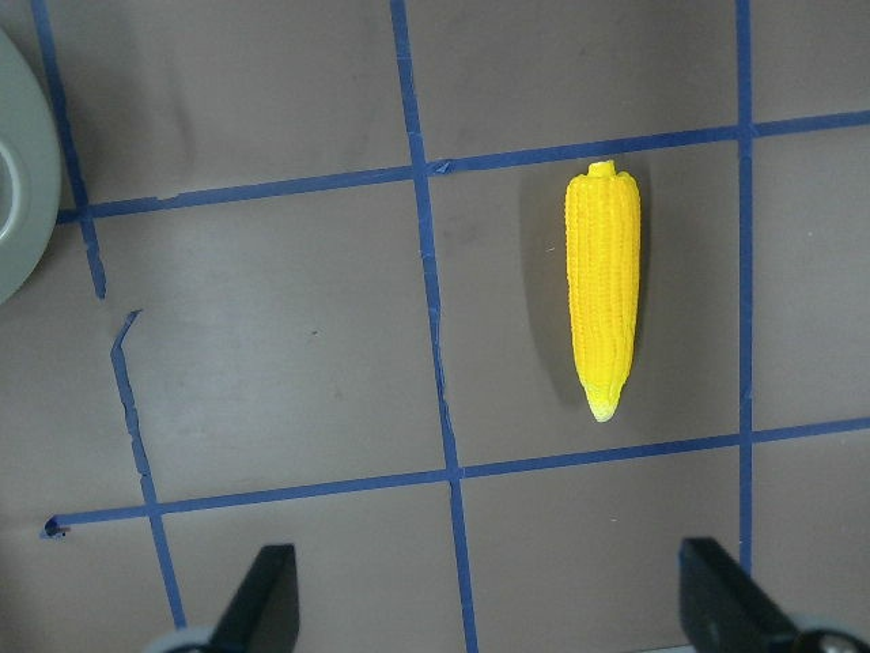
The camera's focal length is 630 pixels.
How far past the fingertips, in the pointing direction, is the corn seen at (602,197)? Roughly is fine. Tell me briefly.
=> Estimated 273 mm.
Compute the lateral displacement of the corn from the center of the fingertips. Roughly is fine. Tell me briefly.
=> Something like 95 mm to the right.
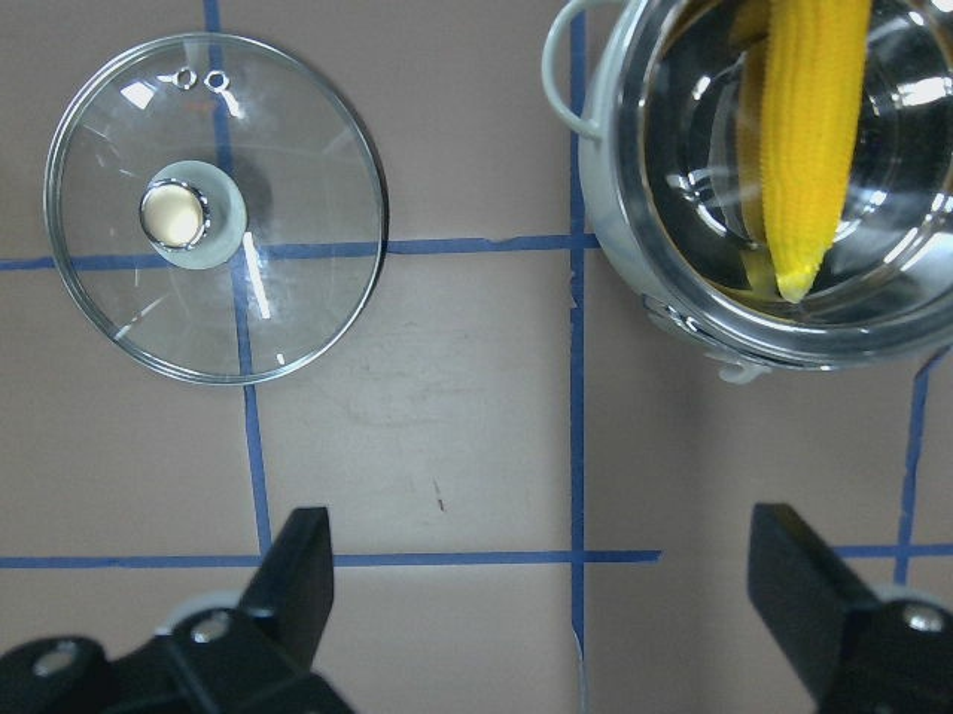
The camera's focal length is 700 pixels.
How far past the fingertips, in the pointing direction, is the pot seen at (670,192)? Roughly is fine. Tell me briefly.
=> Estimated 285 mm.
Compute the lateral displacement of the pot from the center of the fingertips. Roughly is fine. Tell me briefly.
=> Something like 92 mm to the right.
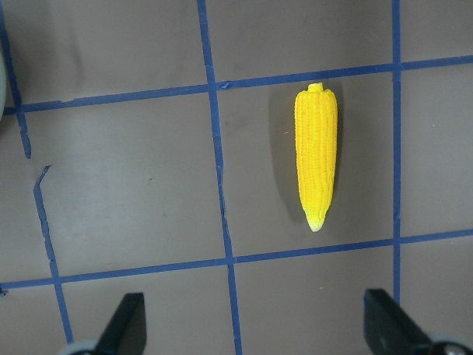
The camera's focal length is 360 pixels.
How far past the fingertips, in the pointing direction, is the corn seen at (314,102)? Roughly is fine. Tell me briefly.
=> Estimated 275 mm.
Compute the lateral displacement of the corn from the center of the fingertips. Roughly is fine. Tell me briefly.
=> Something like 89 mm to the right.
